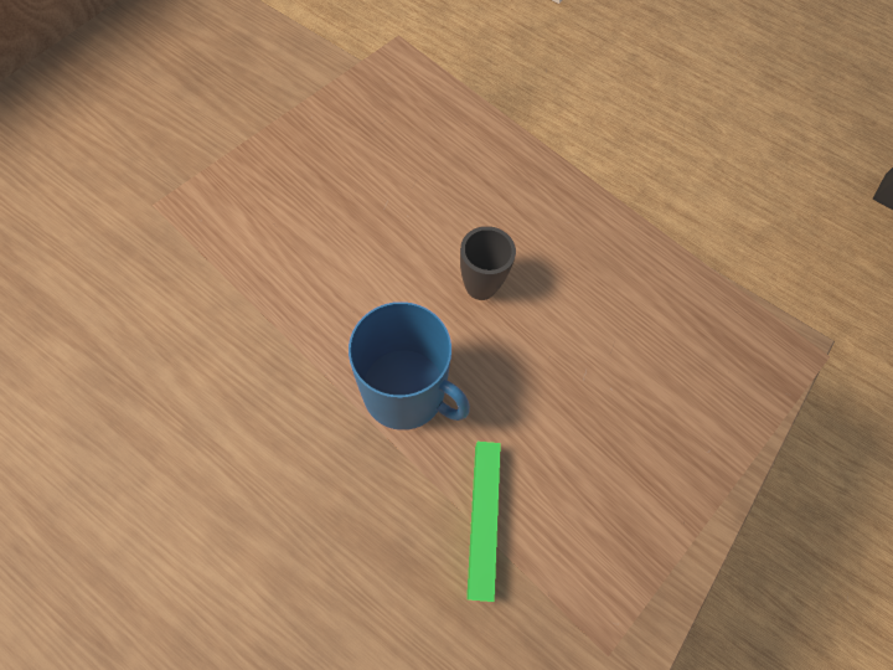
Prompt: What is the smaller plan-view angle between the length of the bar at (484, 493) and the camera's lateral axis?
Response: Around 86°

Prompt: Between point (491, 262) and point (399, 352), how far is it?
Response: Around 134 millimeters

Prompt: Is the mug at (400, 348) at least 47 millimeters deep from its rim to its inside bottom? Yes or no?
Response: Yes

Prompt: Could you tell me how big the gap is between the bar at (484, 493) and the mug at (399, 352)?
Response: Around 26 millimeters

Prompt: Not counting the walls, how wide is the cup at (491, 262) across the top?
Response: Around 45 millimeters

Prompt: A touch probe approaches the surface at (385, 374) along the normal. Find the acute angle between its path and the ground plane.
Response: Around 90°

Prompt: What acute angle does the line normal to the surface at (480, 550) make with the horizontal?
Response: Around 90°

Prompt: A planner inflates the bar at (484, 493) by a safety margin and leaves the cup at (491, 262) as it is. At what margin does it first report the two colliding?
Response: Around 149 millimeters

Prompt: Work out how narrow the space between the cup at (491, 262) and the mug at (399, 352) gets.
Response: Around 72 millimeters

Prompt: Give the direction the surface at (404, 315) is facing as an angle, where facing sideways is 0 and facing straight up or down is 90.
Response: Around 0°

